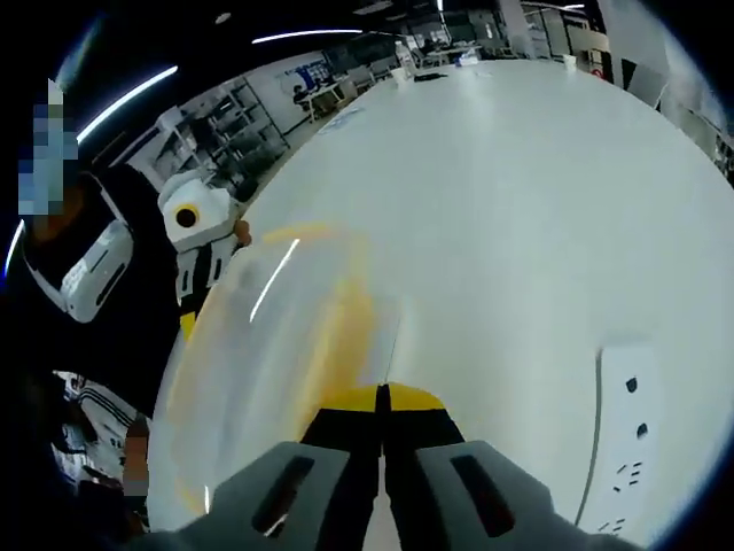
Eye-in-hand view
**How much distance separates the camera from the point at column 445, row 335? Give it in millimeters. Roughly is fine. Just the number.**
160

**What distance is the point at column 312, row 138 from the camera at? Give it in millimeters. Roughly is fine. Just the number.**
697

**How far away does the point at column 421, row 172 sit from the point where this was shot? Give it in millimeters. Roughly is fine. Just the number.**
292

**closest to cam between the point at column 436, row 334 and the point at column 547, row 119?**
point at column 436, row 334

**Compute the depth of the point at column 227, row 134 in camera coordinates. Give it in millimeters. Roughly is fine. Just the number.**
3117

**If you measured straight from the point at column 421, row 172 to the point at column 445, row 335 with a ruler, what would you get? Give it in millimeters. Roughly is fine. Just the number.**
222

